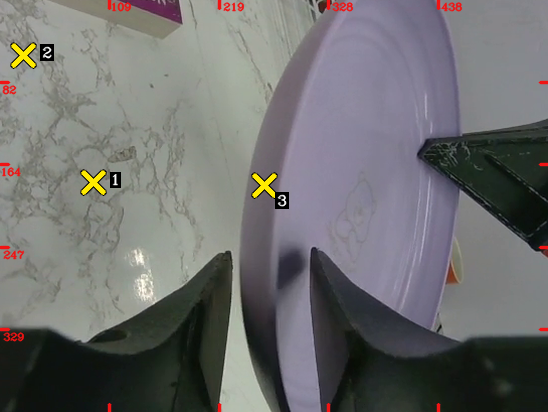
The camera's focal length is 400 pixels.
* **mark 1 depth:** 263 mm
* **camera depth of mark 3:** 112 mm
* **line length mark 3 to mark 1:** 193 mm
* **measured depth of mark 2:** 243 mm
